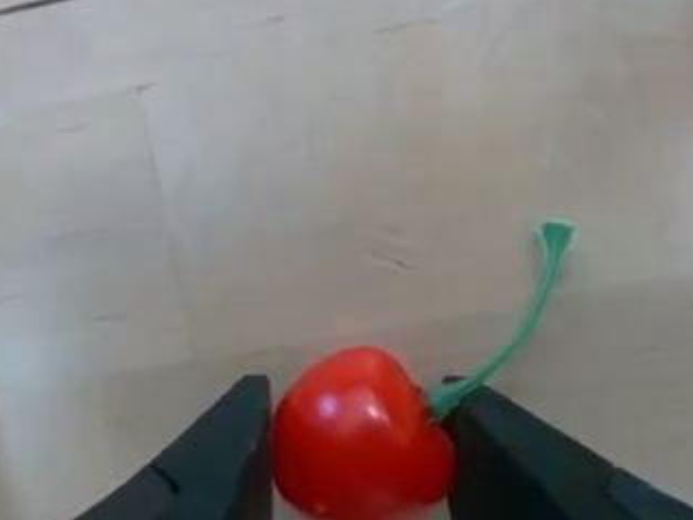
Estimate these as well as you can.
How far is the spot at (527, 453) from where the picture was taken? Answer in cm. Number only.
7.8
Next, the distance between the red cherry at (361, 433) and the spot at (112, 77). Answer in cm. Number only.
6.8
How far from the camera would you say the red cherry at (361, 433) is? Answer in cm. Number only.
9.1
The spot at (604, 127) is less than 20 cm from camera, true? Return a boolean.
True
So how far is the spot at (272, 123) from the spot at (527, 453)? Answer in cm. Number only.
6.2
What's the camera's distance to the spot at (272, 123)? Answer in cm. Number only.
11.1
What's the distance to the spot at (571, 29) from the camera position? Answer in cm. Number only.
10.8
